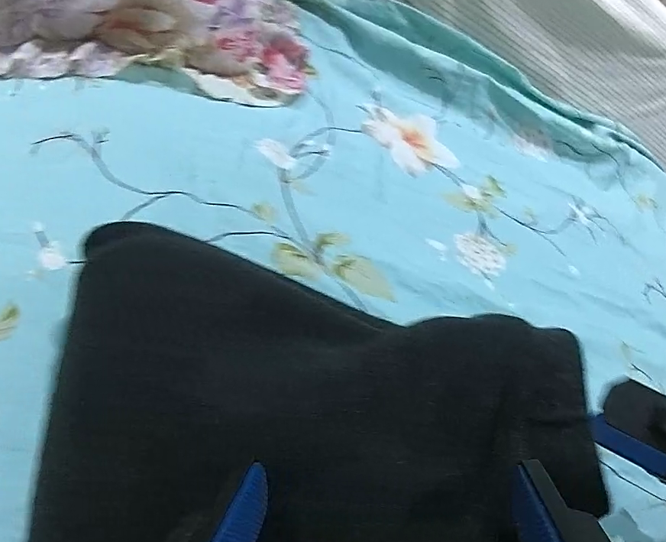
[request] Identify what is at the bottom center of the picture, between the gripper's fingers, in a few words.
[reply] a piece of black fabric
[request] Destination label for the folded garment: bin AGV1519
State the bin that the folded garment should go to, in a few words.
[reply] bin AGV1519
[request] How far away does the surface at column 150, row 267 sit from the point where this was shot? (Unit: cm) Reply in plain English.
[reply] The surface at column 150, row 267 sits 16.3 centimeters from the camera.
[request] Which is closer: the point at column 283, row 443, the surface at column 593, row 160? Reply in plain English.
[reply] The nearer to the camera, of the point at column 283, row 443 and the surface at column 593, row 160, is the point at column 283, row 443.
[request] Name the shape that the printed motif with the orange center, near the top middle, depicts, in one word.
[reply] flower
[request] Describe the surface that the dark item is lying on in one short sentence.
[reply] It is lying on light blue fabric with a floral print.
